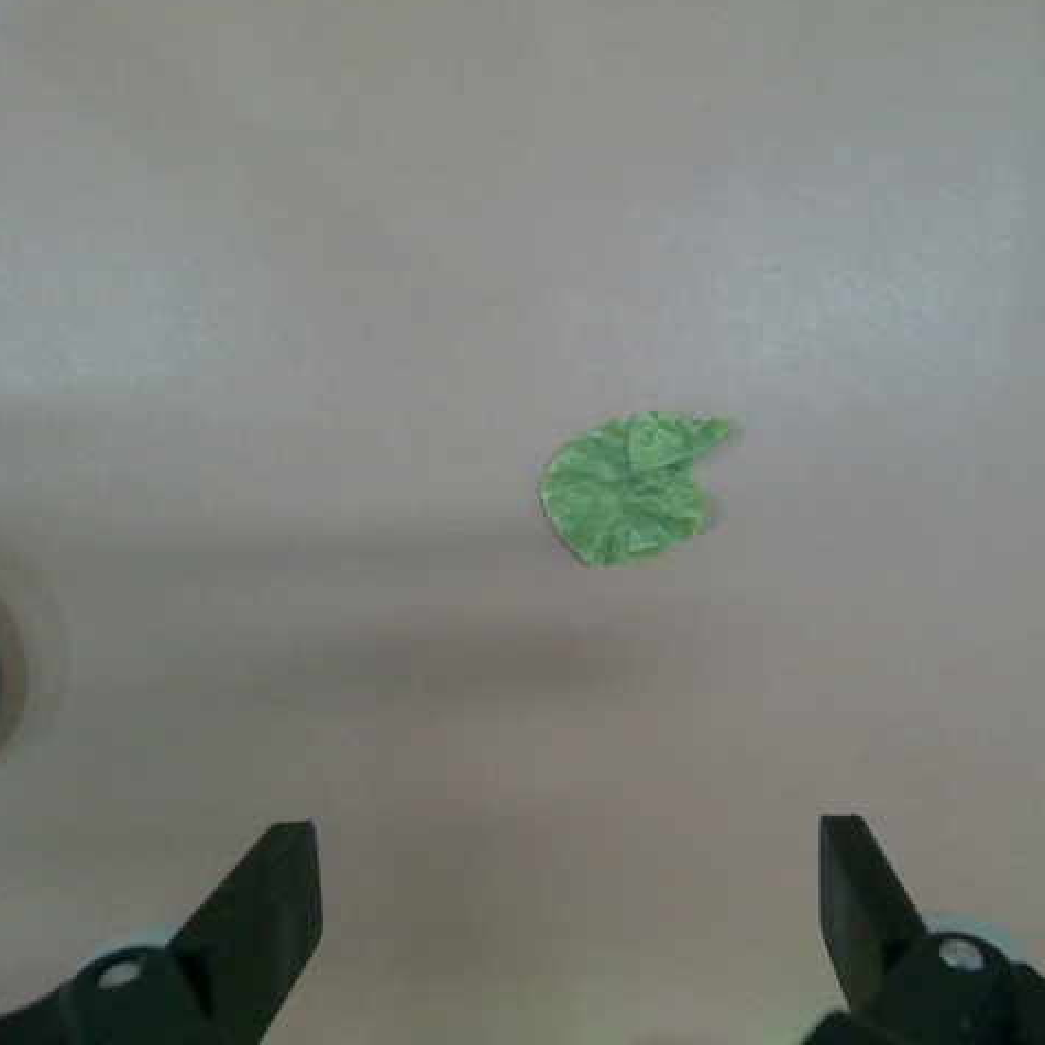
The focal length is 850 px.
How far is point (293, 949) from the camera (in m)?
0.14
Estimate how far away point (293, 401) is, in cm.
62.8
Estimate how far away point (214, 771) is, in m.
0.68
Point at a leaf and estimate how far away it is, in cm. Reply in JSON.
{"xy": [619, 489], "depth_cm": 61.8}
